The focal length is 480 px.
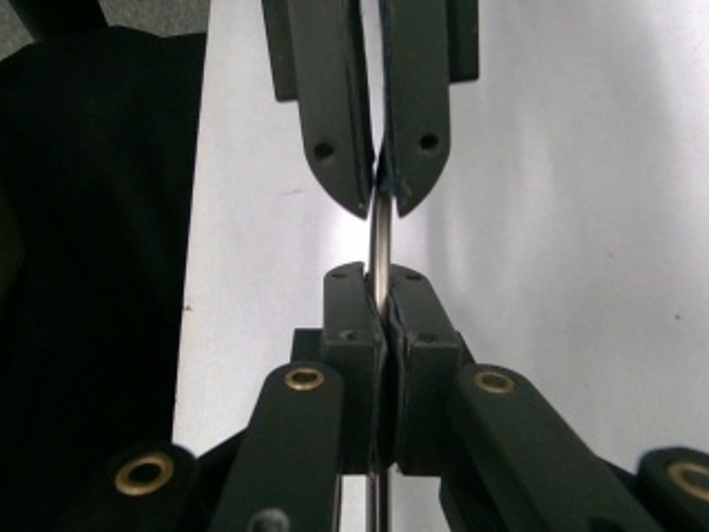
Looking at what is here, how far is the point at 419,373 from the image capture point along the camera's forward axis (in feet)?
0.236

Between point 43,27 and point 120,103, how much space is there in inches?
7.62

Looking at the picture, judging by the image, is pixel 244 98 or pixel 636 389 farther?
pixel 244 98

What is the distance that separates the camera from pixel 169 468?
2.07 inches

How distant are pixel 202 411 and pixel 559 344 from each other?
0.307 feet

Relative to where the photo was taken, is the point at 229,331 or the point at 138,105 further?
the point at 138,105

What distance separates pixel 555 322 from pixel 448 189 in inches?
1.81

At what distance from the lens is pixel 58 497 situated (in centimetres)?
18.1

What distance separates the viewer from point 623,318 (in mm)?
127

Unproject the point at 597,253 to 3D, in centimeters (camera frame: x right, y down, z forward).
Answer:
(6.5, -0.3, 13.3)

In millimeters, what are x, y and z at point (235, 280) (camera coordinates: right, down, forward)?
(-34, 4, 134)

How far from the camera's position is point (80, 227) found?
0.686 ft

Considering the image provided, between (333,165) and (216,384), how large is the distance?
0.241 ft

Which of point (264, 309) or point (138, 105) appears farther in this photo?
point (138, 105)

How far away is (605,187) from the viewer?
5.46 inches

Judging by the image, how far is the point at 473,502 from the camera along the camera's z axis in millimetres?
67

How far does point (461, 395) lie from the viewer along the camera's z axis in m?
0.065

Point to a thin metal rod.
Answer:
(382, 238)
